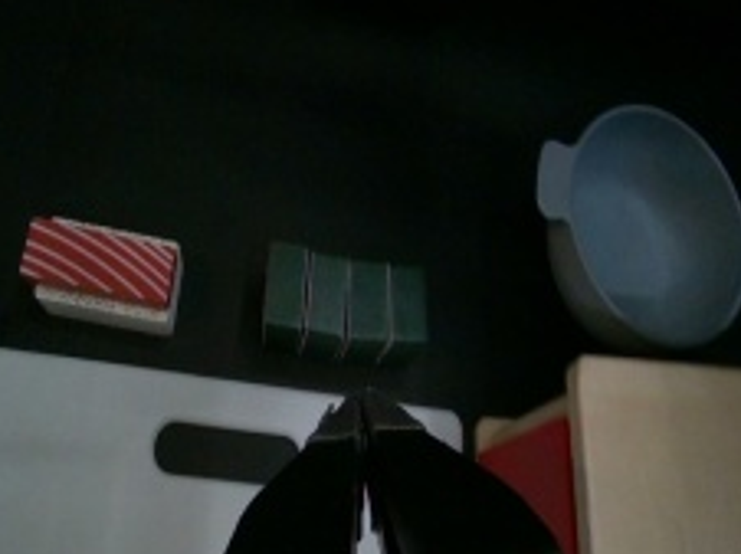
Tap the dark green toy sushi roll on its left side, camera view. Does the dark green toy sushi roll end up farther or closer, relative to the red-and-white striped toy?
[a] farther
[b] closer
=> [a] farther
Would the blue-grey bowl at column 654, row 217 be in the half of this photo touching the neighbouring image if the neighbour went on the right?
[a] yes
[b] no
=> [a] yes
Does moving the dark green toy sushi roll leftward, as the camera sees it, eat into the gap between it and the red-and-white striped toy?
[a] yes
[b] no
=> [a] yes
